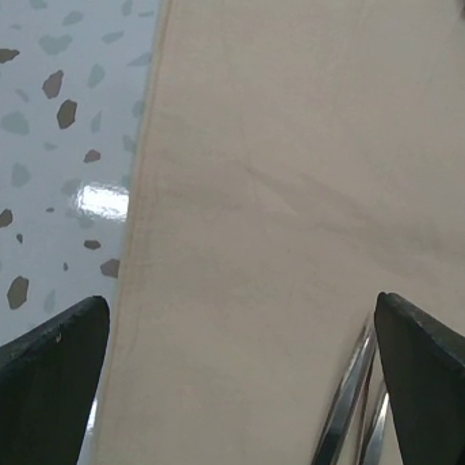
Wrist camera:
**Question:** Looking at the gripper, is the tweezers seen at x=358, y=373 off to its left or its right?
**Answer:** right

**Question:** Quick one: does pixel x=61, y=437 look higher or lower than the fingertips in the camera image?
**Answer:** lower

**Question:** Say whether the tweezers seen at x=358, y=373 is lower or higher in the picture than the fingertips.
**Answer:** lower

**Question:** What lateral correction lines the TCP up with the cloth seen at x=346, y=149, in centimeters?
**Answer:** right: 5.9 cm

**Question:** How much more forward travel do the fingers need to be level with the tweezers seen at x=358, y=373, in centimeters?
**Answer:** approx. 6.6 cm

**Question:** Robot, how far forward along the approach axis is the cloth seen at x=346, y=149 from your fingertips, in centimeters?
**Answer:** approx. 18.9 cm

